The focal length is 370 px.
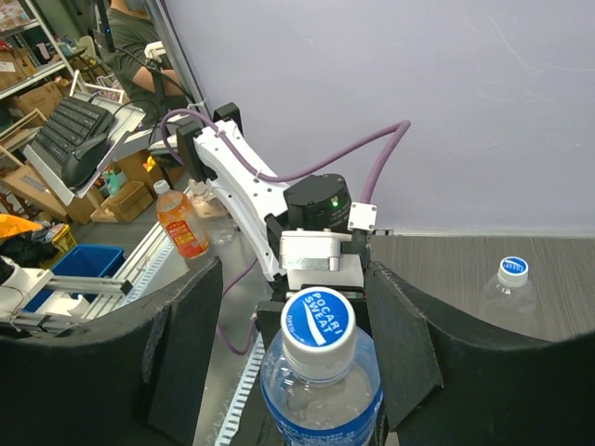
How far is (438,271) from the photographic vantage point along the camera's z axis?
705 mm

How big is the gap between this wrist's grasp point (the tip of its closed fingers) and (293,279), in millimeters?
140

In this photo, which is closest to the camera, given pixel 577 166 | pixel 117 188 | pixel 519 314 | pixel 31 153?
pixel 519 314

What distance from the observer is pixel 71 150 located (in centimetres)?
63.8

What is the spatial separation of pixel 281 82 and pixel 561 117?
0.506 meters

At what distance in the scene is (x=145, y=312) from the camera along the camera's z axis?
0.283ft

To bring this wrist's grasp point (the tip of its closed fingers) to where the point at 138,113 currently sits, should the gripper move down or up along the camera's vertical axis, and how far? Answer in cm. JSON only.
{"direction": "up", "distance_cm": 20.1}

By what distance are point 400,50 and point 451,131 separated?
18.2 centimetres

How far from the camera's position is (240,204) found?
56.5 centimetres

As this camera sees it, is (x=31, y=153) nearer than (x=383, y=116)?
No

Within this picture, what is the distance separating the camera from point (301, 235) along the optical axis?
25.3 cm

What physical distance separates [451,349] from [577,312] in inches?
26.47

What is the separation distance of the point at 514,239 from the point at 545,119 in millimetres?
231

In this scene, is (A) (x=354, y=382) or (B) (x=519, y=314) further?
(B) (x=519, y=314)

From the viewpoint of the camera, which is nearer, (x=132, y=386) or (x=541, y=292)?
(x=132, y=386)

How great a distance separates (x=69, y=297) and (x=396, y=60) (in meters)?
0.926

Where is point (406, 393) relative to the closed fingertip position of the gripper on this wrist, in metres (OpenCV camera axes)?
(0.030, 0.025, -0.058)

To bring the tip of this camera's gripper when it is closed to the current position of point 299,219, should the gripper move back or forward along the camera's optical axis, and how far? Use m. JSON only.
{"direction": "forward", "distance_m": 0.182}

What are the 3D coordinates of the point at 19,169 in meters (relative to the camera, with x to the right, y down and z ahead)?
(-2.324, -0.440, 2.991)

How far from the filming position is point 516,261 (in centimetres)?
42.7

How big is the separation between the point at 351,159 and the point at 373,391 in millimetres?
673

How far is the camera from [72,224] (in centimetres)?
289.6

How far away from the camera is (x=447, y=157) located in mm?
727

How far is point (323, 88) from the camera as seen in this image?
2.321 ft

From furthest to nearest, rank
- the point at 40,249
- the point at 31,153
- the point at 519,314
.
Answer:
the point at 40,249 → the point at 31,153 → the point at 519,314

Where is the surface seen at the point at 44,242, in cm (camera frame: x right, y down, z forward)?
(-158.3, 12.7, 223.9)

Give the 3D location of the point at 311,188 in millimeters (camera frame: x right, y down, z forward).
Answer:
(12, -32, 340)
